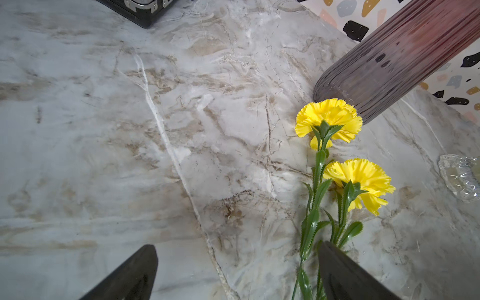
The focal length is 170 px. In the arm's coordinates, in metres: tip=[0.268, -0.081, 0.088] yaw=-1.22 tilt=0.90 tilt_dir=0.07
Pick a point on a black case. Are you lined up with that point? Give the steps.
Black case: pixel (142, 14)
Spot straight below the gripper: (210, 242)
Gap right in the picture ≈ -0.101 m
Gap up in the picture ≈ 0.239 m
Picture right, in the arm's axes = (cos(yaw), sin(yaw)) = (cos(-1.22), sin(-1.22)) = (0.344, -0.939)
Picture up, in the arm's axes = (-sin(yaw), cos(yaw)) = (0.939, 0.344)
Move = gap right × picture right + gap up × picture up = -0.101 × (0.344, -0.939) + 0.239 × (0.939, 0.344) = (0.190, 0.177) m
Target = tip + move = (0.268, -0.081) + (0.190, 0.177) = (0.458, 0.096) m
Distance to move = √(0.190² + 0.177²) = 0.260 m
Lined up (within 0.02 m)? 0.260 ≥ 0.02, so no
